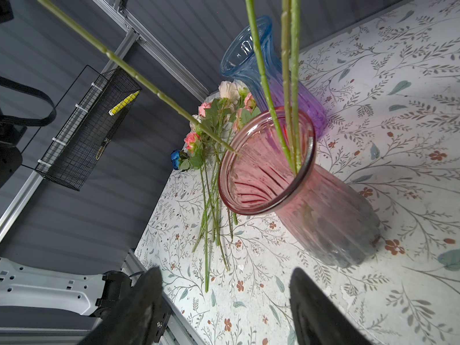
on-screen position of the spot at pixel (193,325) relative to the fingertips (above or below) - below
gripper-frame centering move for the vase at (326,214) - 0.103 m right and 0.038 m down
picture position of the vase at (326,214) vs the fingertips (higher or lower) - higher
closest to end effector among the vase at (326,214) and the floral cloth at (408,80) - the vase
